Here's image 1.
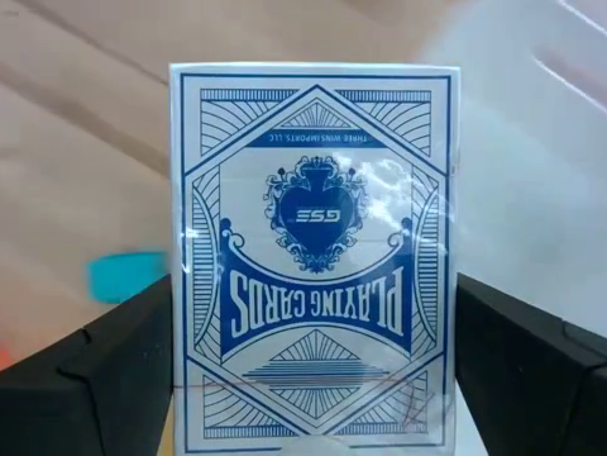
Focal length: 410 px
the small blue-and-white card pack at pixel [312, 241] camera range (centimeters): 9.3
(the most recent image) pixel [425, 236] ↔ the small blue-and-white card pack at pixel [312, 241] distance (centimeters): 2.5
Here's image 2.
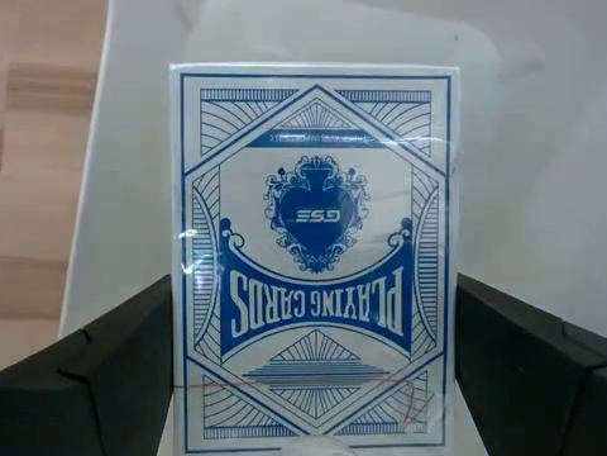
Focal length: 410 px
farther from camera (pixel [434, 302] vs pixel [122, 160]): pixel [122, 160]
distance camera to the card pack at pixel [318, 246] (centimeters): 9.3
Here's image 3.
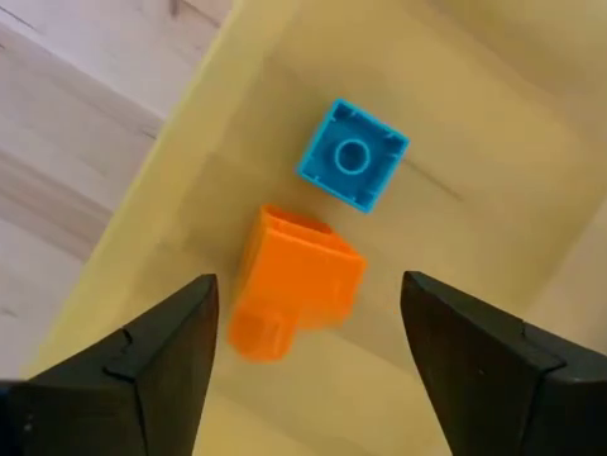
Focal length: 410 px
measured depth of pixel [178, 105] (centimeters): 16.7
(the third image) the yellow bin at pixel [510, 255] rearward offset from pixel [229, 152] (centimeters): 2.8
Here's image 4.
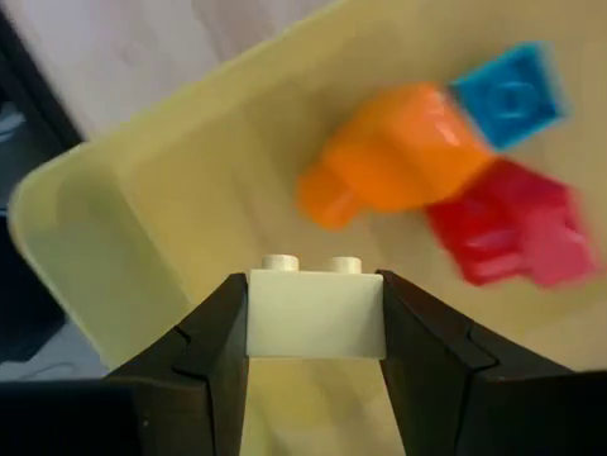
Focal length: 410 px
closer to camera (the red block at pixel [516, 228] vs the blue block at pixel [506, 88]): red block
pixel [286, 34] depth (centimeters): 17.3
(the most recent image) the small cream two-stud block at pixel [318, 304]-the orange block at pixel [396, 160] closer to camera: small cream two-stud block
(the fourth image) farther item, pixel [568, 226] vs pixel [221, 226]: pixel [221, 226]
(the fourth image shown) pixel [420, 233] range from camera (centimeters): 20.1
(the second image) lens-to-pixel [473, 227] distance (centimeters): 15.6
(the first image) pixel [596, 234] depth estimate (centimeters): 23.4
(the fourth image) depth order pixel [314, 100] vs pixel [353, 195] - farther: pixel [314, 100]
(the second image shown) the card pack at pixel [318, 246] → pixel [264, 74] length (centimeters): 4.0
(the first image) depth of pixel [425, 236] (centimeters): 9.4
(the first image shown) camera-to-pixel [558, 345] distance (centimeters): 6.9
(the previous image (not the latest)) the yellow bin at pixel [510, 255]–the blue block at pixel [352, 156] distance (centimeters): 9.9
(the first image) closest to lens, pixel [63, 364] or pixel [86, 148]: pixel [63, 364]
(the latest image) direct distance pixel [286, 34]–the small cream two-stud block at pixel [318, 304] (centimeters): 12.5
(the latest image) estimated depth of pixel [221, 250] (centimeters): 19.9
